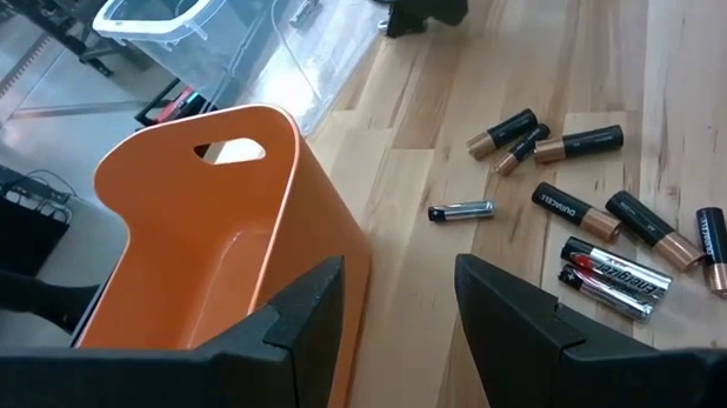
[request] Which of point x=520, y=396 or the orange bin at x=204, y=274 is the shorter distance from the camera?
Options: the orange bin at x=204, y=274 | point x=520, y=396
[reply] point x=520, y=396
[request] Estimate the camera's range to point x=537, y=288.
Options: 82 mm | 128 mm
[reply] 82 mm
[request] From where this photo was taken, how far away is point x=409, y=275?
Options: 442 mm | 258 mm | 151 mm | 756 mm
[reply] 258 mm
